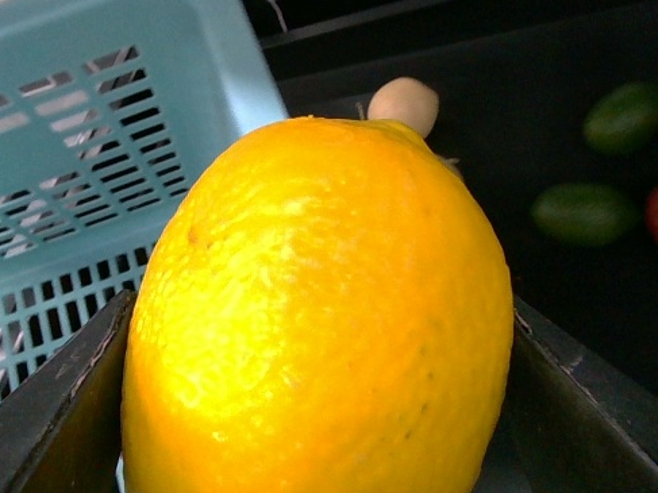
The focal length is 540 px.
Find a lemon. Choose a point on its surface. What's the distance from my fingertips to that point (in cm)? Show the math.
Where the fingertips would meet: pixel (306, 311), depth ≈ 10.0 cm
Lemon: pixel (319, 320), depth ≈ 6.6 cm
Forward = object depth − fingertip depth = 6.6 − 10.0 = -3.4 cm
Right of the fingertips ≈ -0.1 cm
Down from the fingertips ≈ -0.7 cm
Total distance = √(forward² + right² + down²) = √((-3.4)² + (-0.1)² + (-0.7)²) = 3.5 cm
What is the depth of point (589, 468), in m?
0.07
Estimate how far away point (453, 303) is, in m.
0.07
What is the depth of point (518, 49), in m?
0.66
